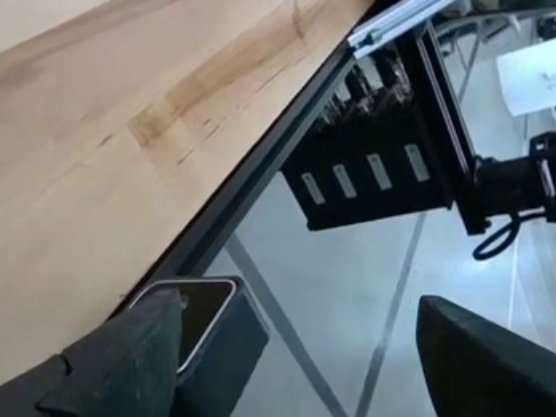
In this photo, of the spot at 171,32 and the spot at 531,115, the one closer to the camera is the spot at 171,32.
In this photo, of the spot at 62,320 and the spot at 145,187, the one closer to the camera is the spot at 62,320.
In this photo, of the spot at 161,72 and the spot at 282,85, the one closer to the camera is the spot at 161,72.
